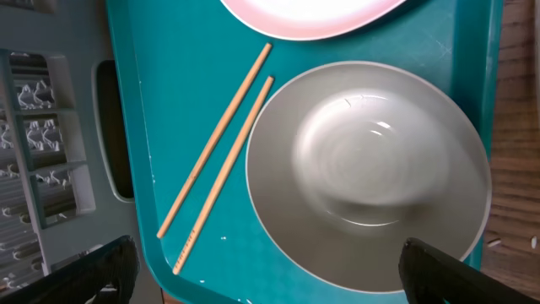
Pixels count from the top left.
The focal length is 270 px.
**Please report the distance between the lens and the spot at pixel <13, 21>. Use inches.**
8.7 inches.

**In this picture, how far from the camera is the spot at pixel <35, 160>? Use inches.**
9.4 inches.

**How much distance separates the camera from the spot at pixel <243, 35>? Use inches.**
8.3 inches.

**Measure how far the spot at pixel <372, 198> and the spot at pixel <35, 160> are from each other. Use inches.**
11.0 inches.

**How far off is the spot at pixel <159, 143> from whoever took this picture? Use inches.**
11.1 inches.

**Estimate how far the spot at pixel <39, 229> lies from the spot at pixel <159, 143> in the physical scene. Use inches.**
5.0 inches.

